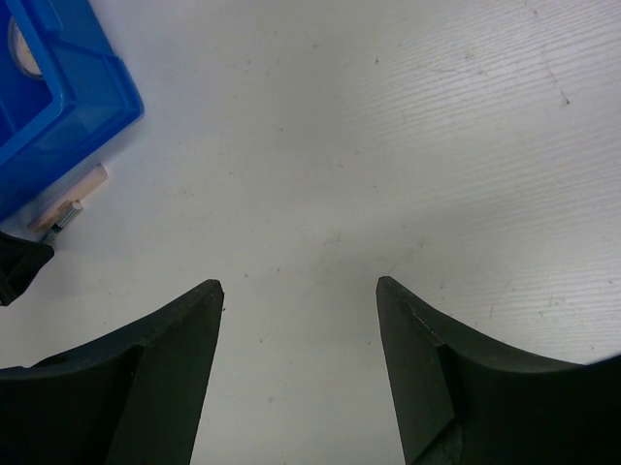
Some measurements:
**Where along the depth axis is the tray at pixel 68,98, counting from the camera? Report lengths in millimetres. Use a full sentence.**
The tray at pixel 68,98 is at a depth of 269mm.

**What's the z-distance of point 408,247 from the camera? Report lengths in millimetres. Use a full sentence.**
Point 408,247 lies at roughly 286mm from the camera.

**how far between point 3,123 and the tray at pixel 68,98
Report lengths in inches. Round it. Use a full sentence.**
The 3D distance between point 3,123 and the tray at pixel 68,98 comes to 7in.

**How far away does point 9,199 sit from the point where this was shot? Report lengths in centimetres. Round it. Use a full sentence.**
Measured from the camera, point 9,199 is 36cm away.

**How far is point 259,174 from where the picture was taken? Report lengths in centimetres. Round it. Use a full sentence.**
In camera coordinates, point 259,174 has a depth of 32cm.

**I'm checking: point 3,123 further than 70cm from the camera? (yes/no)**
no

